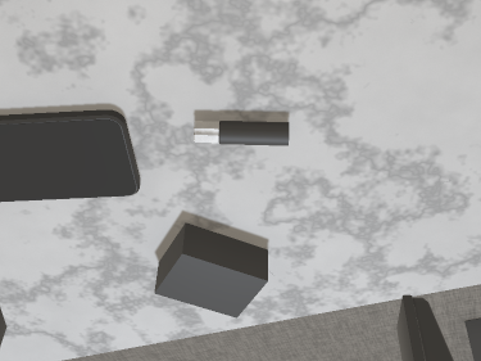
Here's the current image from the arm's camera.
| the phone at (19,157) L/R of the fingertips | Left |
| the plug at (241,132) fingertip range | 31.7cm |
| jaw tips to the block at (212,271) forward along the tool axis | 24.8cm |
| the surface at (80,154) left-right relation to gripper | Left |
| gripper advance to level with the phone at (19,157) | 26.4cm |
